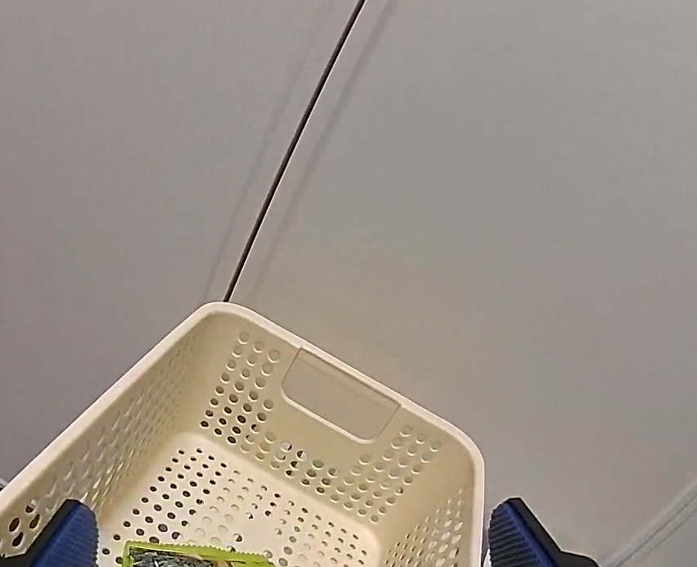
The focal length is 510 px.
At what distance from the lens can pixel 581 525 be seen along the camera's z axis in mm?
397

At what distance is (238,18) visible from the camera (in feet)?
0.967

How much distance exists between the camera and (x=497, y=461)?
15.19 inches

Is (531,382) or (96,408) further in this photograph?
(531,382)

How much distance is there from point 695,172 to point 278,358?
31.7 centimetres

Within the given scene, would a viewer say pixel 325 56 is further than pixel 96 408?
Yes

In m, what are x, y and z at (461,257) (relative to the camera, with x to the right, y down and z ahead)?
(0.076, -0.019, 0.334)

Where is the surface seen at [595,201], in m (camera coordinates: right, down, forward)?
(0.164, -0.059, 0.306)

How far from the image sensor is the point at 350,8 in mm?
286

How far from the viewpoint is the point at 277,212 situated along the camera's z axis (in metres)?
0.341

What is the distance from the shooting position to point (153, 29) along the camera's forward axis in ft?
0.988

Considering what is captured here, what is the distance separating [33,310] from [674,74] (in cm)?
54.7

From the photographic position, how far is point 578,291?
328mm

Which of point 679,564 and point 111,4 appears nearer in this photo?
point 111,4

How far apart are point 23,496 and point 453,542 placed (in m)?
0.219

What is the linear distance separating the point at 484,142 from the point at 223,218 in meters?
0.183

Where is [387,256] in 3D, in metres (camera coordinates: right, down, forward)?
(0.027, -0.018, 0.341)

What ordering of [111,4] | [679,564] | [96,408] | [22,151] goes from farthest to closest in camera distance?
[679,564], [22,151], [111,4], [96,408]

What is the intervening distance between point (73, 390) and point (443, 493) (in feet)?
1.153

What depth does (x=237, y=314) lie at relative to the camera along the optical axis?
311mm

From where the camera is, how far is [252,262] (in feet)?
1.166

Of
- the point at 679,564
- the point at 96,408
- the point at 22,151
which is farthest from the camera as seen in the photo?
the point at 679,564
